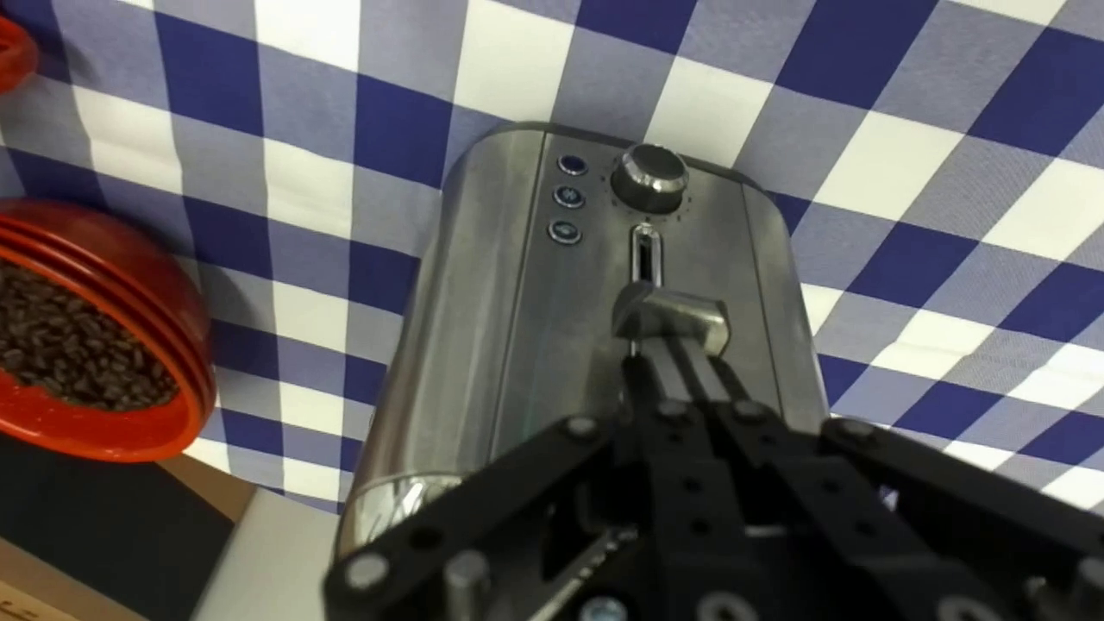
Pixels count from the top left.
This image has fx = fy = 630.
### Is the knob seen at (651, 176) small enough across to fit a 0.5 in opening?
no

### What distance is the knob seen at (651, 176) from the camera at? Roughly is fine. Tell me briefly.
The knob seen at (651, 176) sits about 9 in away.

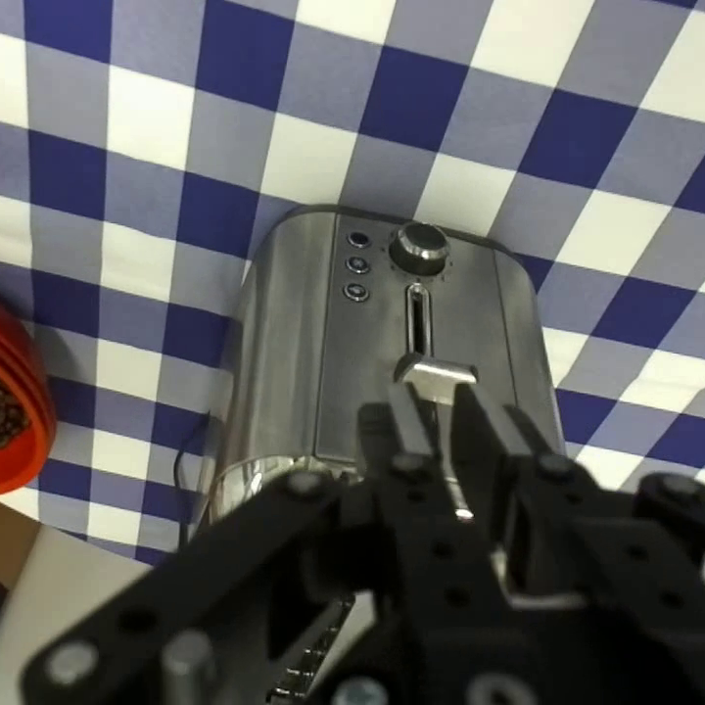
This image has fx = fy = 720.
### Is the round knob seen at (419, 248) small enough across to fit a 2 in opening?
yes

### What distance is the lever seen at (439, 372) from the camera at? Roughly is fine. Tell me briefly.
The lever seen at (439, 372) sits about 11 in away.

